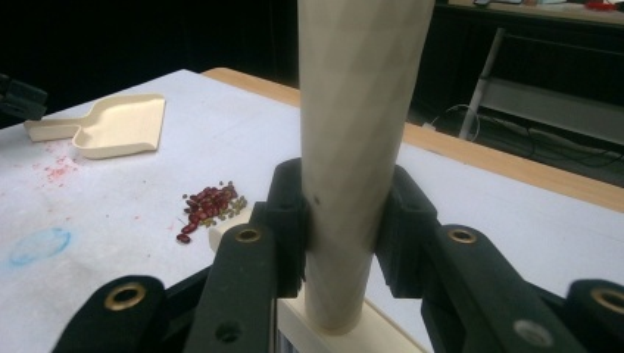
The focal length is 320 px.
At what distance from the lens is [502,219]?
0.341m

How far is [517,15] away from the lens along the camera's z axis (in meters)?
0.929

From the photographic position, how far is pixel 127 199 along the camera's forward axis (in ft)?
1.188

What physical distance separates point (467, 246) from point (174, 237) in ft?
1.007

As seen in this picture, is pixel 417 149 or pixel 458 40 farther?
pixel 458 40

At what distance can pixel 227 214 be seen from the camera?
345 mm

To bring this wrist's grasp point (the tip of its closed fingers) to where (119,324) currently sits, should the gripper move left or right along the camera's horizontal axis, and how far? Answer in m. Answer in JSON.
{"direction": "left", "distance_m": 0.040}

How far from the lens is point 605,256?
304mm

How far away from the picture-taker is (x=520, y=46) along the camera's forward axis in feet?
4.439

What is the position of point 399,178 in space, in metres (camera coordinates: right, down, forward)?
(0.025, 0.001, 0.090)

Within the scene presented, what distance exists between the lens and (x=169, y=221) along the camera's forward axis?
33.6 centimetres

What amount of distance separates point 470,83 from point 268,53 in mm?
1018

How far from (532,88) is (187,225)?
1612 mm

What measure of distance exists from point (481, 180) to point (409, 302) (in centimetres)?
20.8

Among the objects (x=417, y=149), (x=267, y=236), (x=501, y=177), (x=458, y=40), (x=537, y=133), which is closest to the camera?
(x=267, y=236)

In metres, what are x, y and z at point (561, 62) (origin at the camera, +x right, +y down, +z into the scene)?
(1.028, -0.468, 1.305)

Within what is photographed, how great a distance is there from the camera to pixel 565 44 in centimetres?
126.7

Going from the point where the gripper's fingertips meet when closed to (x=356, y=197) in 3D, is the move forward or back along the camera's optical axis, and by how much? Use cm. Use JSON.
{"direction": "back", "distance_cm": 3.6}

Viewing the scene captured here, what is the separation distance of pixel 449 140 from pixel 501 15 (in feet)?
2.339

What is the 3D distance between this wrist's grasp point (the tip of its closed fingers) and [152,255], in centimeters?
25.6

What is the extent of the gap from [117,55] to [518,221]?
1.350 m

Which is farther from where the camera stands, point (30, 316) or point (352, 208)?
point (30, 316)

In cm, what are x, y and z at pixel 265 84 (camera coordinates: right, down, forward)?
(-9.6, -19.3, 67.3)

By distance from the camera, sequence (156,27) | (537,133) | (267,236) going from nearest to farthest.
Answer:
(267,236) < (156,27) < (537,133)

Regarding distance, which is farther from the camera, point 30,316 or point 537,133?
point 537,133

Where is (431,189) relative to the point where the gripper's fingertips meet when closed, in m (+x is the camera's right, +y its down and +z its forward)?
(0.135, 0.009, 0.269)

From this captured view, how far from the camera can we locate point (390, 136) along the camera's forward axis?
0.068 m
